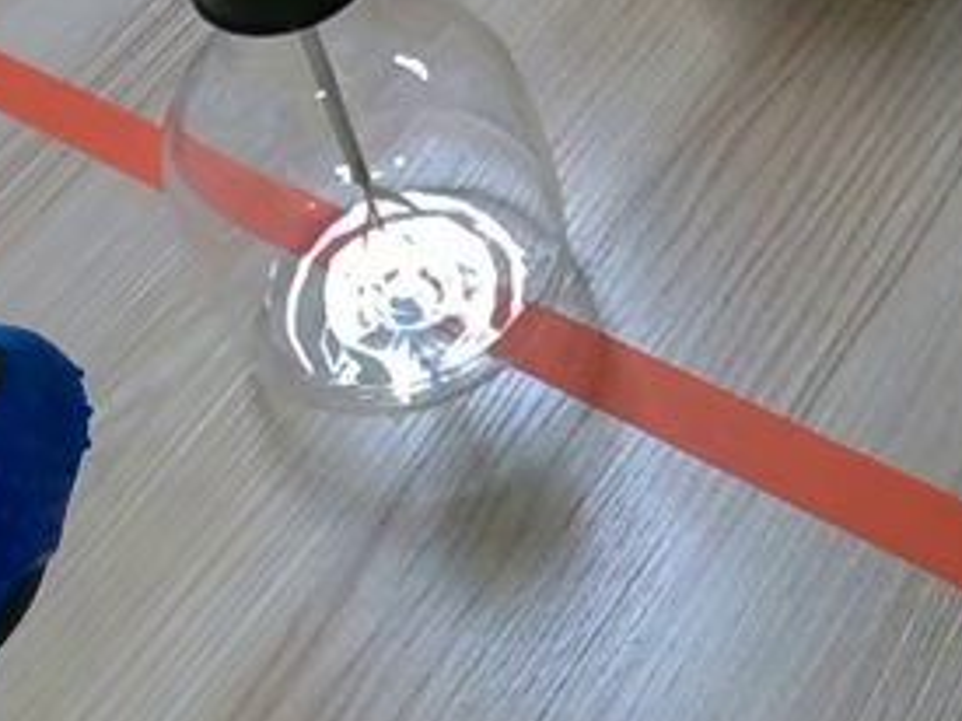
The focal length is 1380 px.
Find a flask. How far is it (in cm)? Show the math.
Position in the image: (358, 169)
Opposite edges: (166, 154), (460, 7)
Span in pixels = sqrt((460 - 166)**2 + (154 - 7)**2) = 329 px
True span ~ 7.7 cm
Distance from the camera = focal length * true span / span in pixels = 1380 * 7.7 / 329 = 32.3 cm
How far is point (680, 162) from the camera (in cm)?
39.1
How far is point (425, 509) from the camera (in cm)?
34.3
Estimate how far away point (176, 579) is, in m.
0.345
